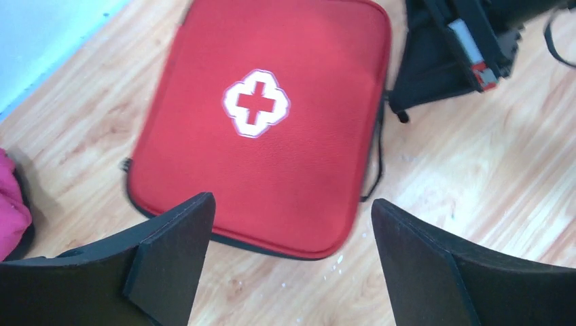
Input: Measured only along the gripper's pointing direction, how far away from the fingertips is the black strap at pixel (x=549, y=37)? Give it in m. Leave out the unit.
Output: 0.262
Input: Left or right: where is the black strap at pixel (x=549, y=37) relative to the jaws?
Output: right
